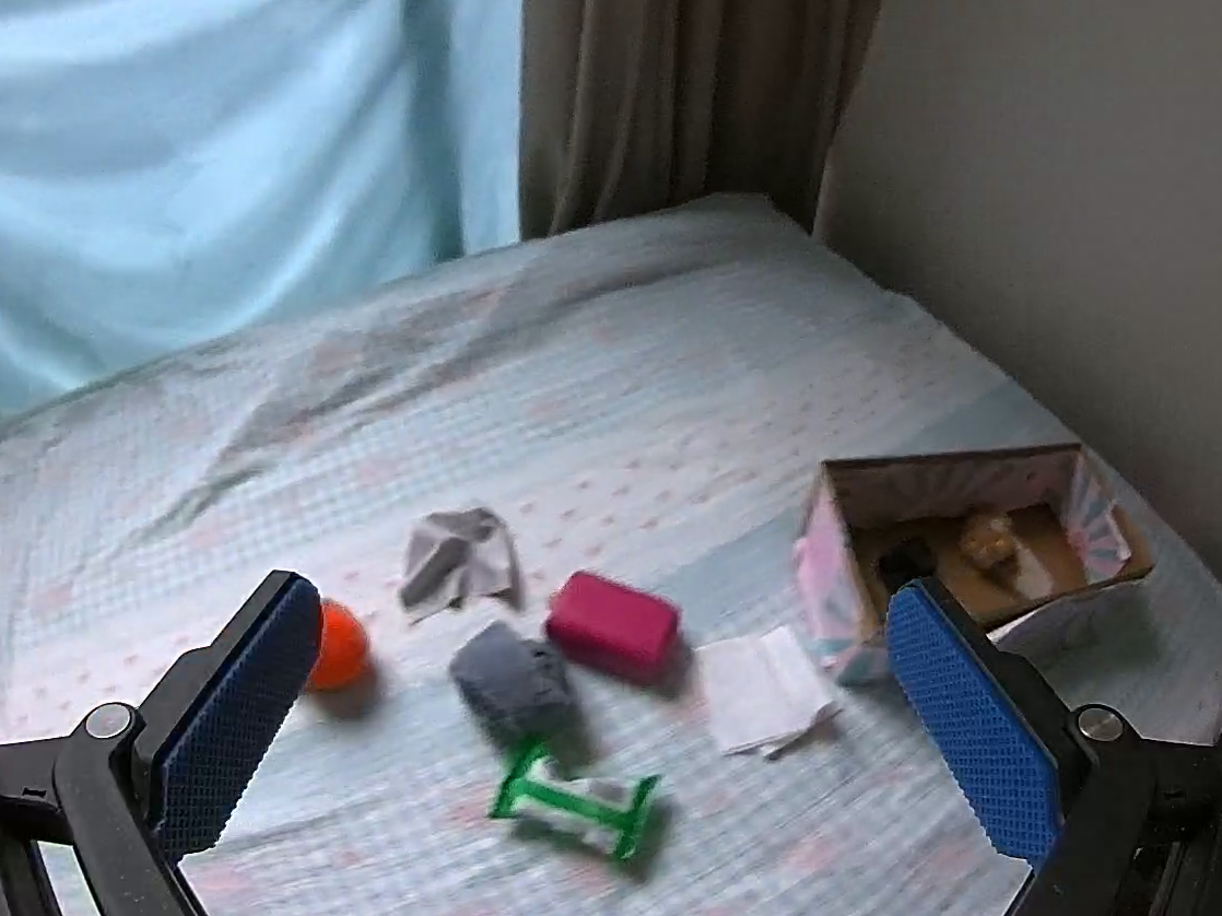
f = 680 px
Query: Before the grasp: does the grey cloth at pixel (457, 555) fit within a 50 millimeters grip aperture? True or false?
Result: False.
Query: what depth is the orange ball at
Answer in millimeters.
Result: 505 millimeters.
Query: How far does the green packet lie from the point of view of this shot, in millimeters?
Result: 436 millimeters.
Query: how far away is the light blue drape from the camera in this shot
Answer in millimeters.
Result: 679 millimeters.
